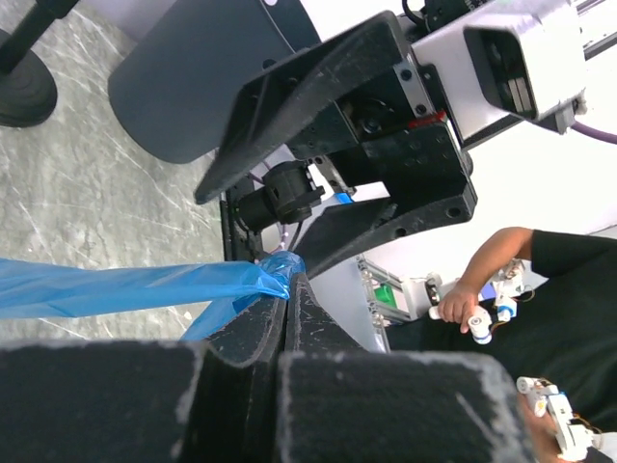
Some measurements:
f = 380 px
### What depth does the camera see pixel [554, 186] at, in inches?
I'd say 43.0 inches.

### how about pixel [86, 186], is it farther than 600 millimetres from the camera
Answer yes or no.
No

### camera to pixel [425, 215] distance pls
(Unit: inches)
Pixel [425, 215] sits about 8.4 inches away.

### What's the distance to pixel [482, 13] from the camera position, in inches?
Approximately 6.8 inches.

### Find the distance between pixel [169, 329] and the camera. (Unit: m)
0.429 metres from the camera.

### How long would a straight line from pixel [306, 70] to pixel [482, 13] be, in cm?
Around 8.7 centimetres.

